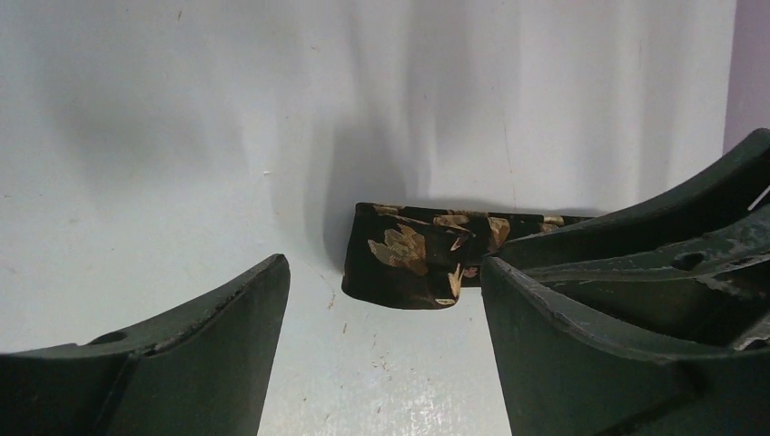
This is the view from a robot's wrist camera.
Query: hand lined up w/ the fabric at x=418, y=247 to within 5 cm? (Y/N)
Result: Y.
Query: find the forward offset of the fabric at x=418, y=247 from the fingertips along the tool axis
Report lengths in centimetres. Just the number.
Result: 2.7
